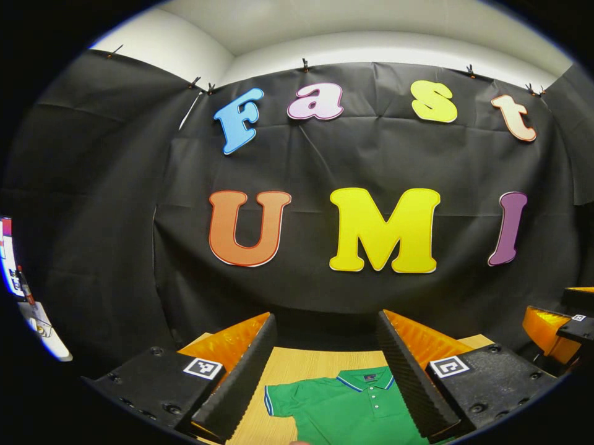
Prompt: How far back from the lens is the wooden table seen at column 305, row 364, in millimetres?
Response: Around 406mm.

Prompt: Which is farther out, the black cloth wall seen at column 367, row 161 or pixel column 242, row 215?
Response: Pixel column 242, row 215 sits farther back.

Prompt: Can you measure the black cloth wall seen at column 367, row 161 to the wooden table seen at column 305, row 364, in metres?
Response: About 0.710m.

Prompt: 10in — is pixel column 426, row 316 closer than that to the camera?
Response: No.

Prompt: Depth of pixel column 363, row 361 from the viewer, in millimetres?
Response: It's roughly 401mm from the lens.

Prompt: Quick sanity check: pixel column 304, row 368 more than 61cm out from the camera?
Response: No.

